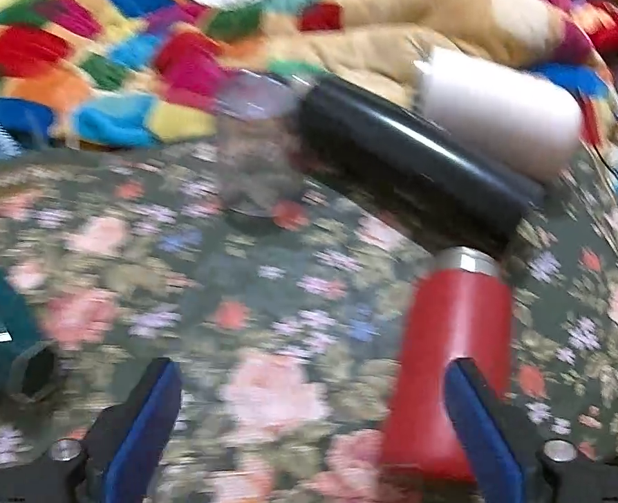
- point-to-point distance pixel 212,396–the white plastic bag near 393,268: Can't see any white plastic bag.
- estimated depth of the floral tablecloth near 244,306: 26.6 centimetres.
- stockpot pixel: Not in frame.
